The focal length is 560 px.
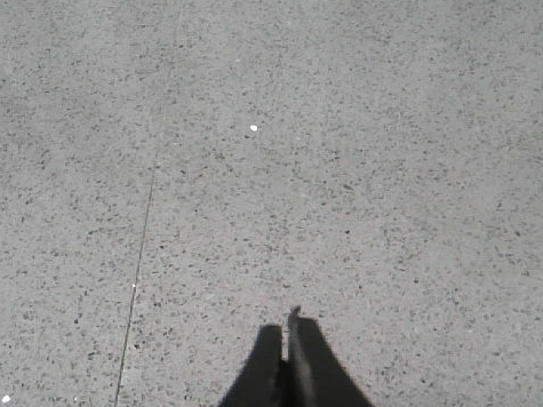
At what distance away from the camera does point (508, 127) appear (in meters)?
0.370

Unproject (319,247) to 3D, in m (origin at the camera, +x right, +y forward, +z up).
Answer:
(0.028, 0.322, -0.025)

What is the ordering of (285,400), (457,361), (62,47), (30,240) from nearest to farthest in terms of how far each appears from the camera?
(285,400), (457,361), (30,240), (62,47)

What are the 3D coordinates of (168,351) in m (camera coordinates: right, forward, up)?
(-0.053, 0.289, -0.076)

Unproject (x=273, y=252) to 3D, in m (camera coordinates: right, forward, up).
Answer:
(0.001, 0.322, -0.028)

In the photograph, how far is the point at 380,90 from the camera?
1.309 ft

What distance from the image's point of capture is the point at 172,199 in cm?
35.0

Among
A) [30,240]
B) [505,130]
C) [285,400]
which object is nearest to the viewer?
[285,400]

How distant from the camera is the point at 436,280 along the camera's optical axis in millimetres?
304

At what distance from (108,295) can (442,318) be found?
0.591 ft

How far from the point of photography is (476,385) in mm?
269

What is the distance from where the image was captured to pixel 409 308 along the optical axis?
295 mm

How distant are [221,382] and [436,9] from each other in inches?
13.33

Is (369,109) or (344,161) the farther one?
(369,109)

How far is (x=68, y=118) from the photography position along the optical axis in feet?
1.315

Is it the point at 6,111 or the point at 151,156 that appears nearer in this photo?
the point at 151,156

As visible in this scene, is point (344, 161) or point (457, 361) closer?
point (457, 361)

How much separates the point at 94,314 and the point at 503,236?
231mm

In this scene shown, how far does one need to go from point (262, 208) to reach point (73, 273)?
11.4 centimetres

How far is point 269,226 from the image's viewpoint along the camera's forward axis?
333 mm

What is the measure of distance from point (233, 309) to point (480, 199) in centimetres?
16.0

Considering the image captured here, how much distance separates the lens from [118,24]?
0.466 meters

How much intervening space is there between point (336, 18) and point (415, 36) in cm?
6.4
